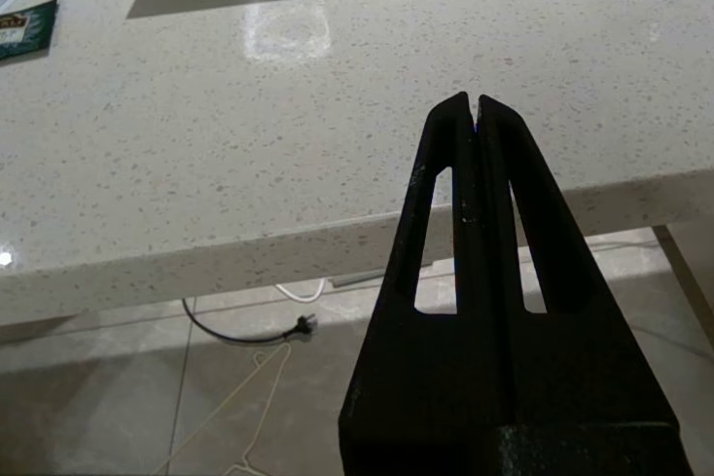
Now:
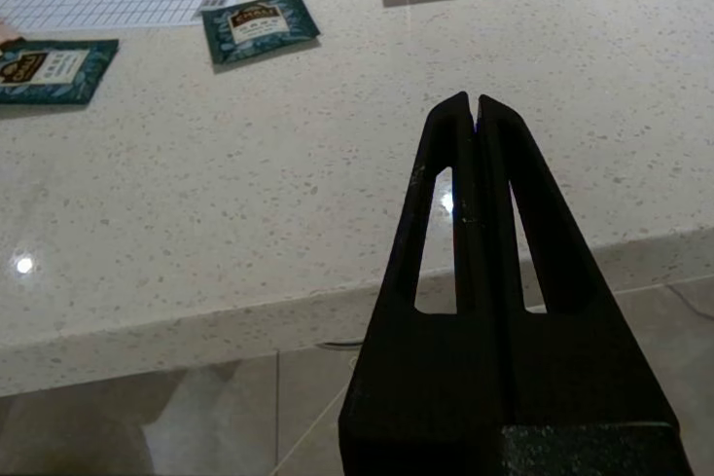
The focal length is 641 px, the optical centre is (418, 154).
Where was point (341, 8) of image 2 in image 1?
[89, 19]
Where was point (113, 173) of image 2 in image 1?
out of view
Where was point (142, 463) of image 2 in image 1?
[45, 449]
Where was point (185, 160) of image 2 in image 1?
out of view
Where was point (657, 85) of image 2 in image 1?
[316, 97]
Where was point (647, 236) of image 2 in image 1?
[214, 243]
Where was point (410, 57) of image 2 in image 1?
[117, 68]
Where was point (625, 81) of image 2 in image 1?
[291, 92]
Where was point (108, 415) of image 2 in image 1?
[19, 403]
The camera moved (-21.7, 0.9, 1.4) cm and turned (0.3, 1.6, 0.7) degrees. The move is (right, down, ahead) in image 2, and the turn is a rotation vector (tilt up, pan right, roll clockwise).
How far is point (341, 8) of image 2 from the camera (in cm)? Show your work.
Same point in image 1: (89, 19)
Lens distortion: small
Corrected for the turn = (89, 19) rotated by (-0.3, -1.6, -0.7) degrees = (65, 25)
Shift in x = 65 - 341 = -276 px
Pixels from centre = 65 - 418 = -353 px
Depth = (focal length * move right - pixels from centre * move ahead) / shift = (641 * (-21.7) - (-353) * 1.4) / (-276) = (-13909.7 - (-494.2)) / (-276) = -13415.5 / (-276) = 48.6 cm
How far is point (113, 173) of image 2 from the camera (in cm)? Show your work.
Same point in image 1: out of view, so can't triangulate
Estimated depth ~ 36.3 cm
